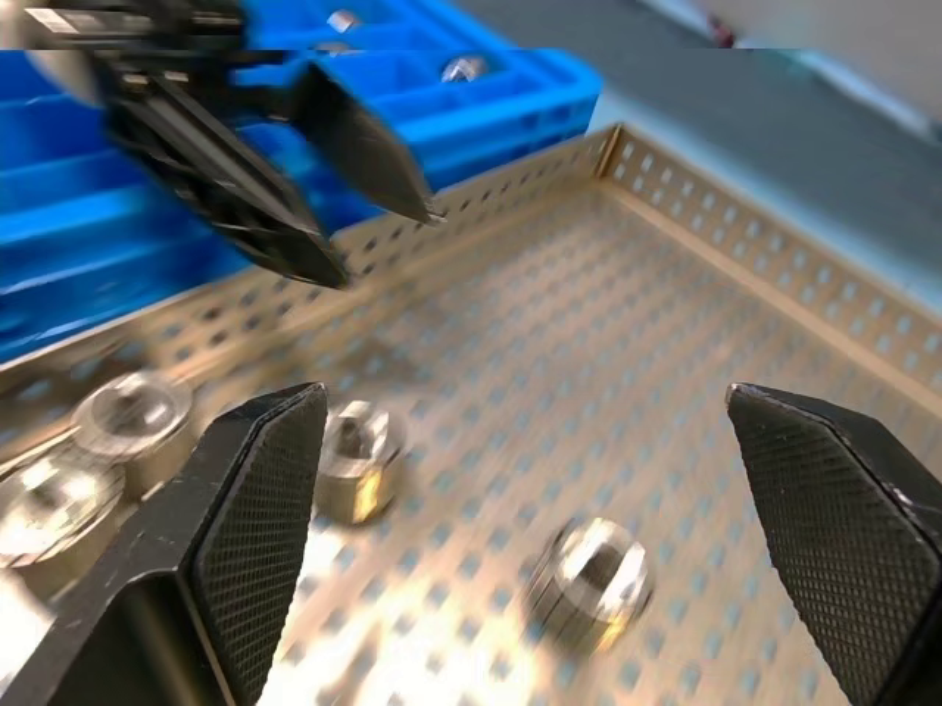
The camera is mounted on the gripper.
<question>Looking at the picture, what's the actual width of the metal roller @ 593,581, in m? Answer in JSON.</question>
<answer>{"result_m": 0.036}</answer>
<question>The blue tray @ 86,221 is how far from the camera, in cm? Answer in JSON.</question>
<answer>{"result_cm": 17.7}</answer>
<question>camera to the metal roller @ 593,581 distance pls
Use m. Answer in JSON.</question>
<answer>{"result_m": 0.192}</answer>
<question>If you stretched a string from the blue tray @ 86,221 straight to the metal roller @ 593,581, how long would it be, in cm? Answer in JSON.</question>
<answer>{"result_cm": 19.8}</answer>
